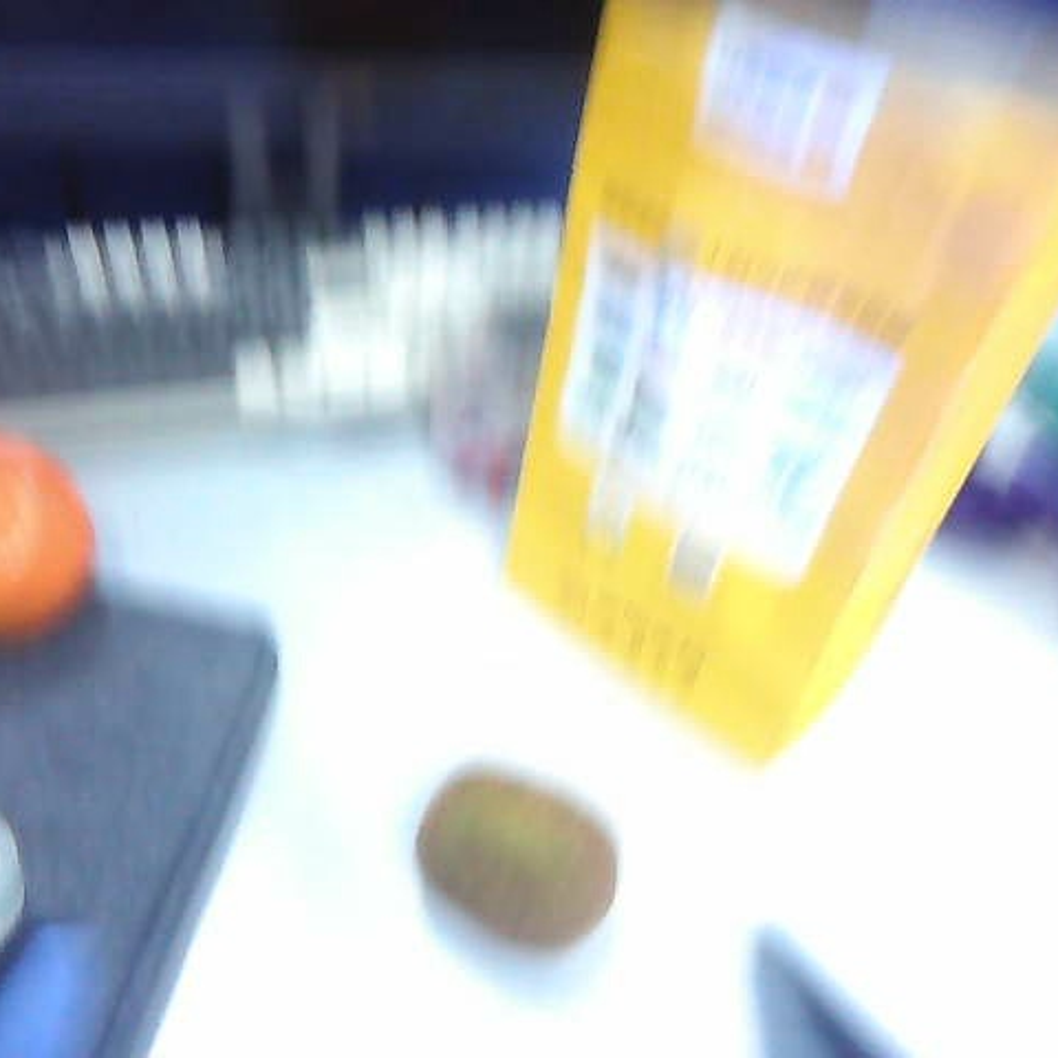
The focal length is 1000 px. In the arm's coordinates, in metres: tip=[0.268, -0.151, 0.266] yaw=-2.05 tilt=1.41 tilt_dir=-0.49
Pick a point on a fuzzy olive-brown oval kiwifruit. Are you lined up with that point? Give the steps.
Fuzzy olive-brown oval kiwifruit: at (505, 847)
Going straight down, the gripper lands: below the image
Offset right in the image ≈ 0.028 m
Offset up in the image ≈ 0.141 m
Image right, in the arm's axes = (cos(yaw), sin(yaw)) = (cos(-2.05), sin(-2.05)) = (-0.461, -0.887)
Image up, in the arm's axes = (-sin(yaw), cos(yaw)) = (0.887, -0.461)
Move = offset right * image right + offset up * image up = 0.028 * (-0.461, -0.887) + 0.141 * (0.887, -0.461) = (0.112, -0.090) m
Goal = tip + move = (0.268, -0.151) + (0.112, -0.090) = (0.380, -0.241) m
Distance to move = sqrt(0.112^2 + (-0.090)^2) = 0.144 m
Lined up (within 0.02 m)? 0.144 >= 0.02, so no
